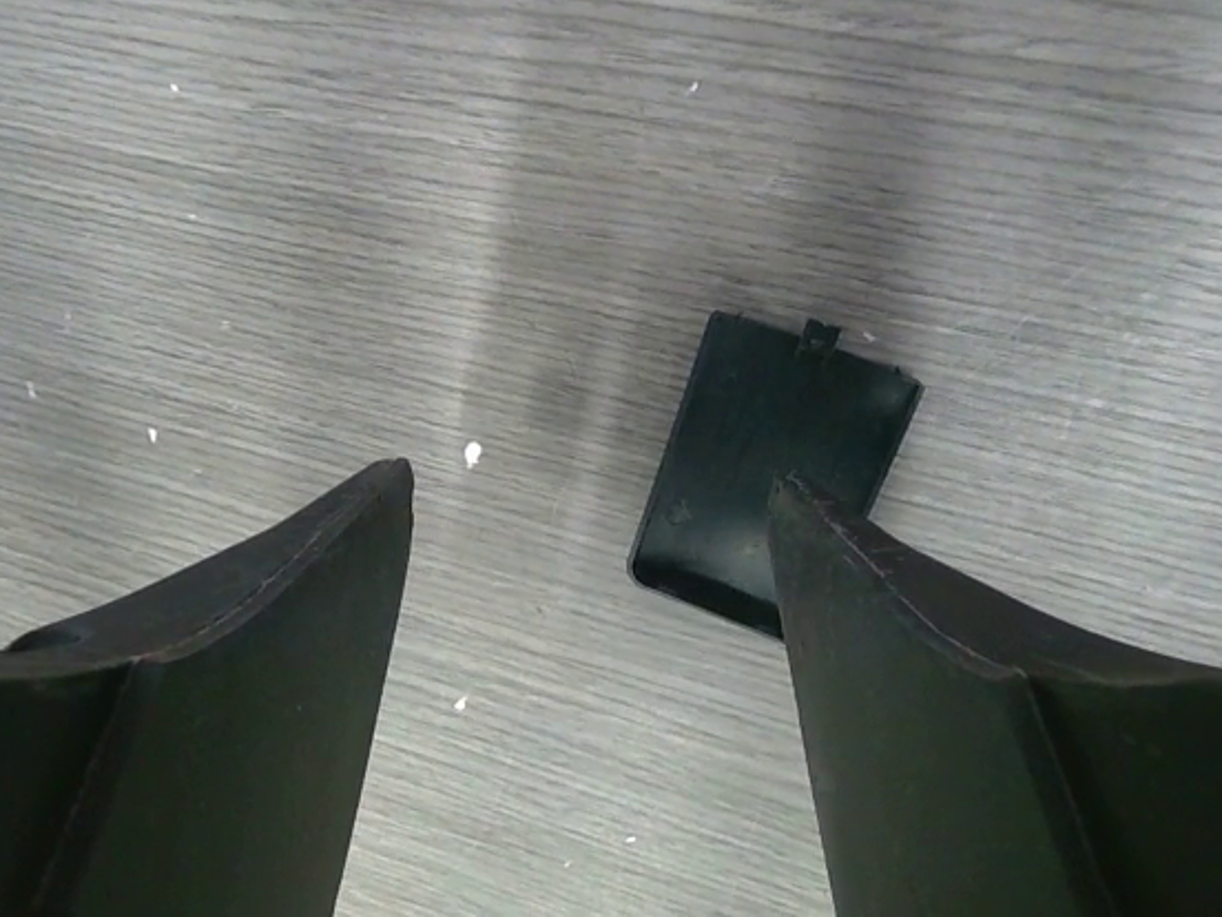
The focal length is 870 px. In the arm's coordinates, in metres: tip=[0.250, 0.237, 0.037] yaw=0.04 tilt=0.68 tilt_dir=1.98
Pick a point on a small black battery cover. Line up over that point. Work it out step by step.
Small black battery cover: pixel (769, 448)
Spot straight below the gripper: (621, 449)
Error right in the picture ≈ 0.028 m
Error up in the picture ≈ 0.003 m
Picture right, in the arm's axes = (cos(yaw), sin(yaw)) = (cos(0.04), sin(0.04)) = (0.999, 0.040)
Picture up, in the arm's axes = (-sin(yaw), cos(yaw)) = (-0.040, 0.999)
Move = error right * picture right + error up * picture up = 0.028 * (0.999, 0.040) + 0.003 * (-0.040, 0.999) = (0.028, 0.004) m
Goal = tip + move = (0.250, 0.237) + (0.028, 0.004) = (0.278, 0.241) m
Distance to move = sqrt(0.028^2 + 0.004^2) = 0.028 m
Lined up before moving (within 0.02 m)? 0.028 >= 0.02, so no
